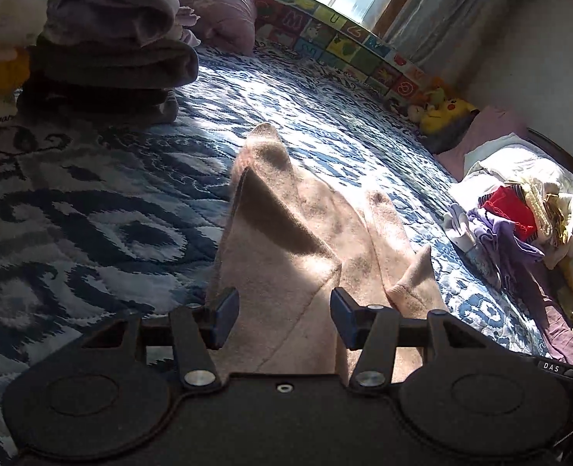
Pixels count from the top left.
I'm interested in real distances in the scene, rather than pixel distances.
A straight line from pixel (338, 166) to pixel (359, 239) would be nine inches long.
Pixel (354, 314) appears at a camera distance of four inches.
The range from the camera to pixel (290, 21) is fifty-two inches.
Measured from the camera, pixel (367, 174) is twenty-four inches away.
From the lens, pixel (435, 290) is about fourteen inches away.
Of pixel (441, 384) and pixel (338, 166), the one sitting further away is pixel (338, 166).
The z-distance from the camera to pixel (359, 239) is fifteen inches.
